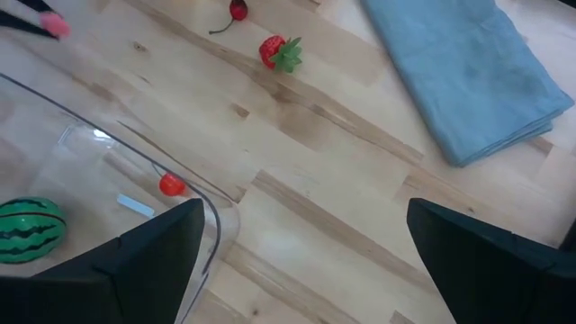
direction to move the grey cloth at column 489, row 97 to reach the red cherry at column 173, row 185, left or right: left
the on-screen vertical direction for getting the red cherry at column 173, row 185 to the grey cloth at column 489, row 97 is up
